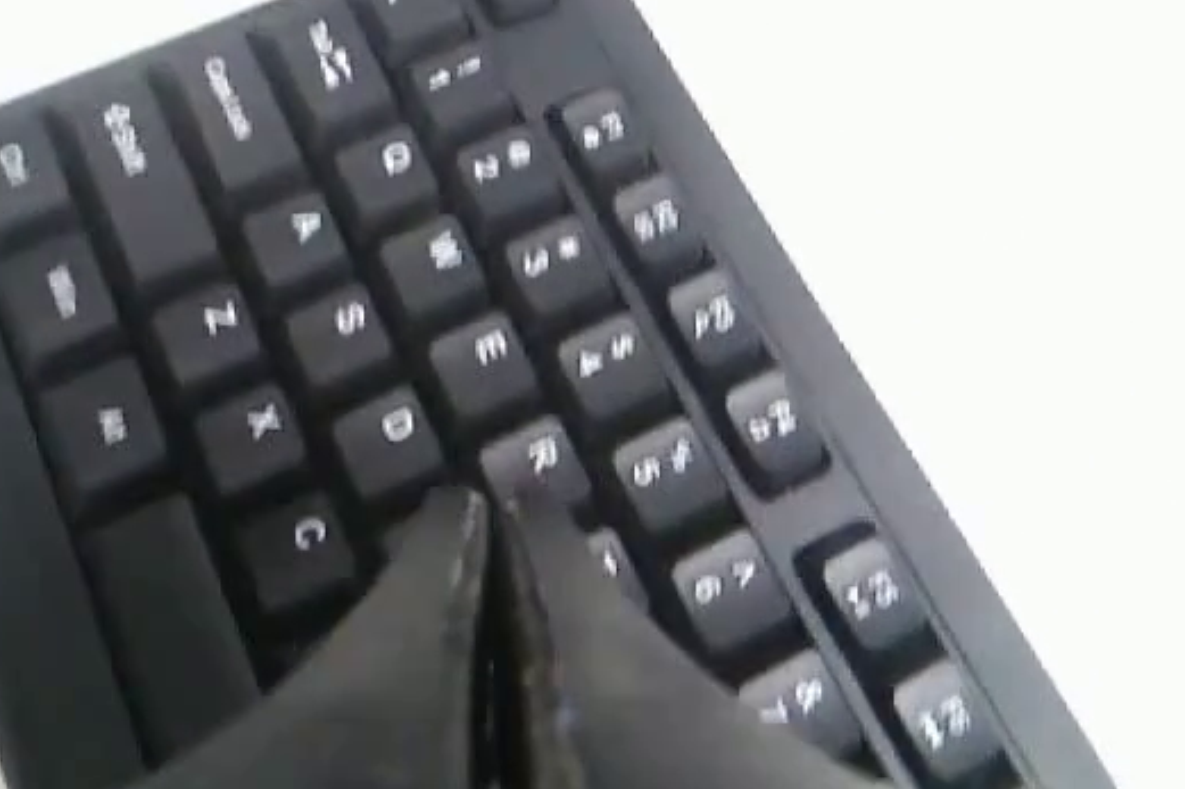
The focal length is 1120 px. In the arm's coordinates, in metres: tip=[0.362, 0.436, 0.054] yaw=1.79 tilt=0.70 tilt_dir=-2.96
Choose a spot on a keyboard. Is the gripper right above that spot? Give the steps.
Keyboard: pixel (408, 228)
Going straight down, the gripper lands at: (460, 657)
Gap right in the picture ≈ -0.011 m
Gap up in the picture ≈ 0.069 m
Picture right, in the arm's axes = (cos(yaw), sin(yaw)) = (cos(1.79), sin(1.79)) = (-0.217, 0.976)
Picture up, in the arm's axes = (-sin(yaw), cos(yaw)) = (-0.976, -0.217)
Move = gap right × picture right + gap up × picture up = -0.011 × (-0.217, 0.976) + 0.069 × (-0.976, -0.217) = (-0.065, -0.026) m
Target = tip + move = (0.362, 0.436) + (-0.065, -0.026) = (0.297, 0.410) m
Length of the move = √((-0.065)² + (-0.026)²) = 0.070 m
Lined up (within 0.02 m)? 0.070 ≥ 0.02, so no
